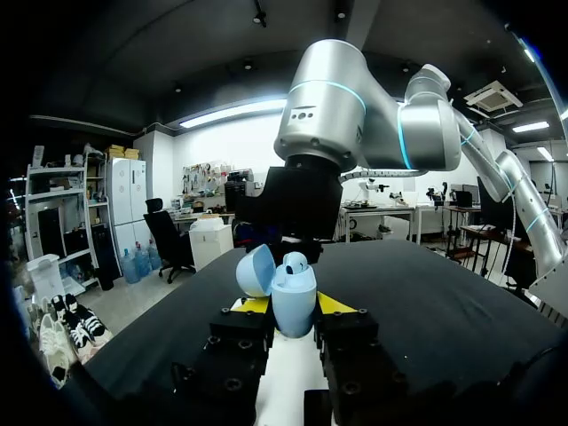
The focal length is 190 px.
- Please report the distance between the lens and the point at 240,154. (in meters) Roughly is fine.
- Maybe 3.1 metres.
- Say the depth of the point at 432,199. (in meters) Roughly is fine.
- The depth is 2.4 metres.
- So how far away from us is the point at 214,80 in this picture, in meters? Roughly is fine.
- Depth: 2.4 metres.
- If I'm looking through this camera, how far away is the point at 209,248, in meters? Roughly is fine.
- Depth: 2.1 metres.
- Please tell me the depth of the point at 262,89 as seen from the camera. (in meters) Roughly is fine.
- 2.5 metres from the camera.
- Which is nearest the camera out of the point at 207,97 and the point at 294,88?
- That's the point at 294,88.
